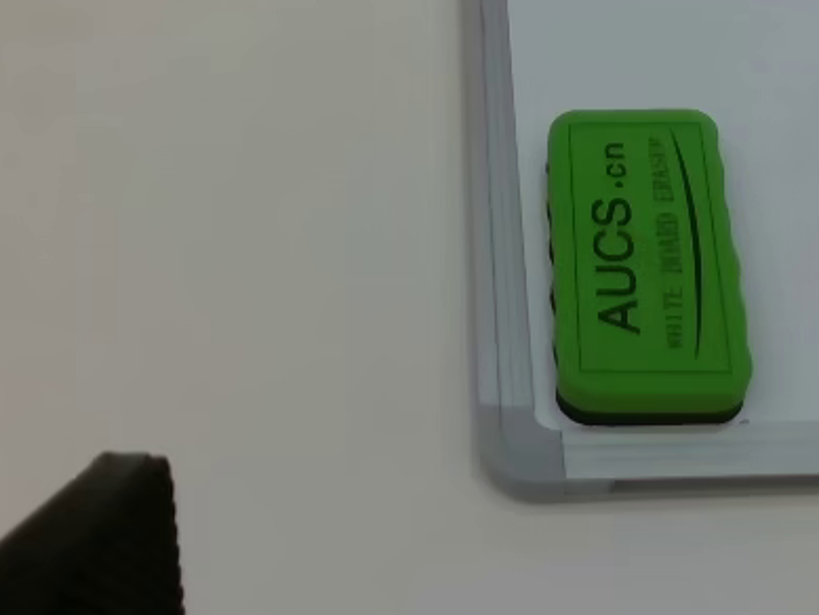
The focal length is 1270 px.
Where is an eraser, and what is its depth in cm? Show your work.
Location: (647, 266)
Endpoints: (552, 270), (738, 263)
Size in pixels = √((738 - 552)² + (270 - 263)²) = 186 px
True size ≈ 5.3 cm
Depth = focal length × true size / size in pixels = 1270 × 5.3 / 186 = 36.2 cm
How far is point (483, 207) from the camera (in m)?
0.406
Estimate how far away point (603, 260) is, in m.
0.366
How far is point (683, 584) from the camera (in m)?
0.341
